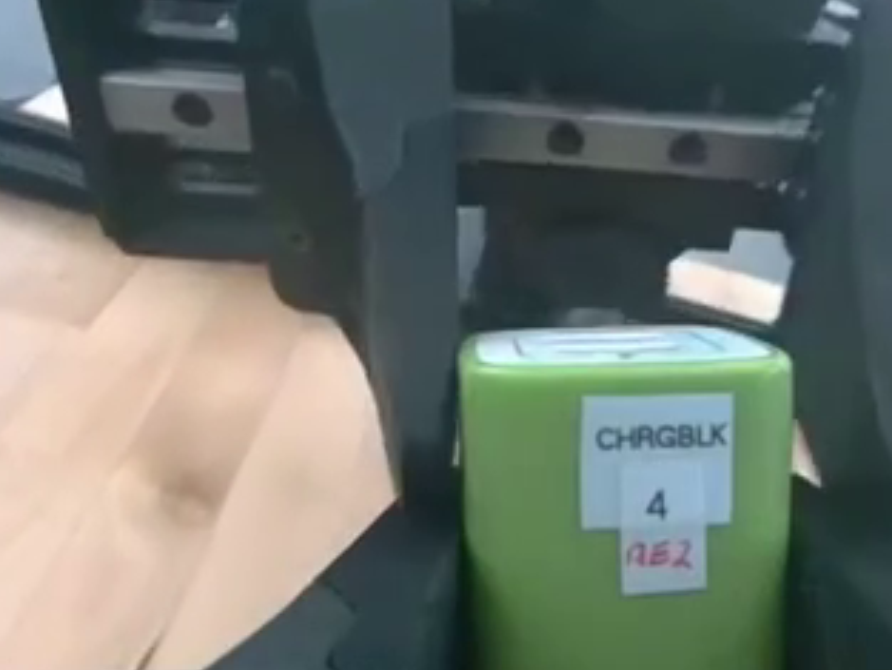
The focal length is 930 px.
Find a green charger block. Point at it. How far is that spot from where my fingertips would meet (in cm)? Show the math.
Where the fingertips would meet: pixel (639, 536), depth: about 10.9 cm
Green charger block: pixel (625, 423), depth: about 8.6 cm
Forward = object depth - fingertip depth = 8.6 - 10.9 = -2.3 cm
Right of the fingertips: about -0.4 cm
Down from the fingertips: about -1.4 cm
Total distance = sqrt(forward^2 + right^2 + down^2) = sqrt((-2.3)^2 + (-0.4)^2 + (-1.4)^2) = 2.7 cm
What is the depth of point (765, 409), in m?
0.087
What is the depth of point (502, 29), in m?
0.152
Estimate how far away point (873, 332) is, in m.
0.103
